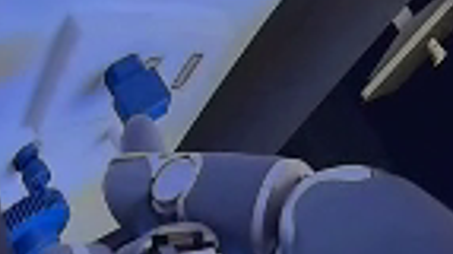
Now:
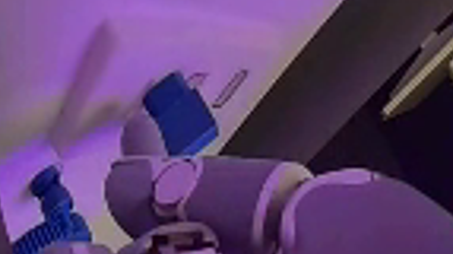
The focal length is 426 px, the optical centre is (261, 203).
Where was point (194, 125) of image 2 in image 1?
[150, 95]
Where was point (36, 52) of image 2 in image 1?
[14, 45]
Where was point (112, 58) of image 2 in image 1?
[77, 46]
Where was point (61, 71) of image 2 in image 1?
[36, 60]
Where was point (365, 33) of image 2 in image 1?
[322, 15]
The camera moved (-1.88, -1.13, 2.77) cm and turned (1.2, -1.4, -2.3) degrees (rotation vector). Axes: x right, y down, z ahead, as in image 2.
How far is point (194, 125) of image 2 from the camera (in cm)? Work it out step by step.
Same point in image 1: (150, 95)
Lens distortion: too large to triangulate
Depth ≈ 15.9 cm
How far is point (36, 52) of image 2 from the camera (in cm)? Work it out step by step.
Same point in image 1: (14, 45)
Lens distortion: too large to triangulate
Depth ≈ 11.1 cm
